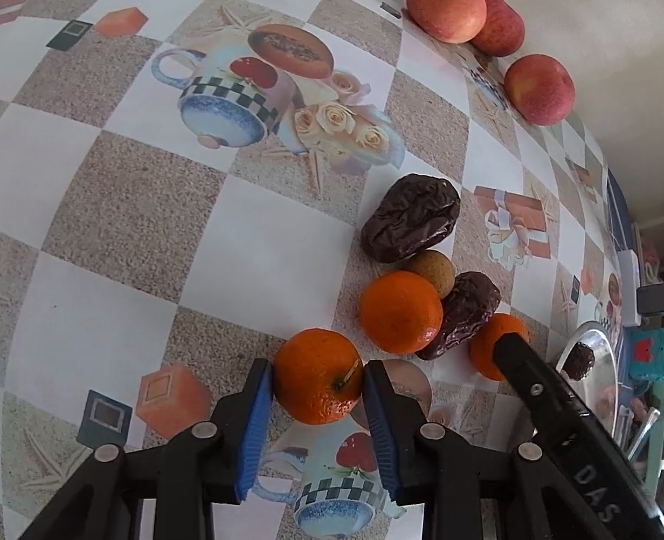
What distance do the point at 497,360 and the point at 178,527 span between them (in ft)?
0.490

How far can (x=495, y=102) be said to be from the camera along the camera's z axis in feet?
0.813

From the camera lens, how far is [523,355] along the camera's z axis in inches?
5.19

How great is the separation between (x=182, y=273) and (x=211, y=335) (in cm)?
2.7

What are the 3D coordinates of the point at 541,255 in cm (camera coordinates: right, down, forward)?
(17.3, -1.3, 23.5)

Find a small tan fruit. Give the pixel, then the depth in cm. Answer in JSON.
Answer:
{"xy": [432, 270], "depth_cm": 15.0}

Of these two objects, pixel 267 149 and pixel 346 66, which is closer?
pixel 267 149

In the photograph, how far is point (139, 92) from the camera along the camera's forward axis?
12.3cm

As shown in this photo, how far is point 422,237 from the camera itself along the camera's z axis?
14.6 centimetres

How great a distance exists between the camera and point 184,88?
133mm

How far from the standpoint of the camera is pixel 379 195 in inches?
6.72

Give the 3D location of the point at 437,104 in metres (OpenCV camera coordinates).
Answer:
(0.075, -0.116, 0.203)

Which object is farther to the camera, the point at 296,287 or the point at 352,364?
the point at 296,287

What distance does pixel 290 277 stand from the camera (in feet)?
0.468

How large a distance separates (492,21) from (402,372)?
33.5cm

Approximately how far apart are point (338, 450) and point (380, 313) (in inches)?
2.67

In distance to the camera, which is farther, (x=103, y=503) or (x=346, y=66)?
(x=346, y=66)

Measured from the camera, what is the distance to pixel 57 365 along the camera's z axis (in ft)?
0.302
